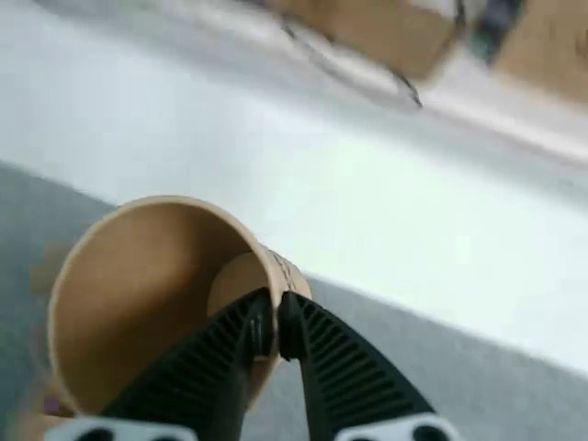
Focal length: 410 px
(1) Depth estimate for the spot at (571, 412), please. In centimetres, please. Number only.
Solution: 45.4
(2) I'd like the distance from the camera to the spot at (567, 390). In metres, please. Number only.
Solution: 0.473
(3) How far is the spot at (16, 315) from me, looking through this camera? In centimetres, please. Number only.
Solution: 39.1
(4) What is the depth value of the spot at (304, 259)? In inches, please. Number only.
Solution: 19.9
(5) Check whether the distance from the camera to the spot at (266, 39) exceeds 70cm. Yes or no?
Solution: No.
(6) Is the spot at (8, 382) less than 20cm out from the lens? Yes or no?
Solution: No.
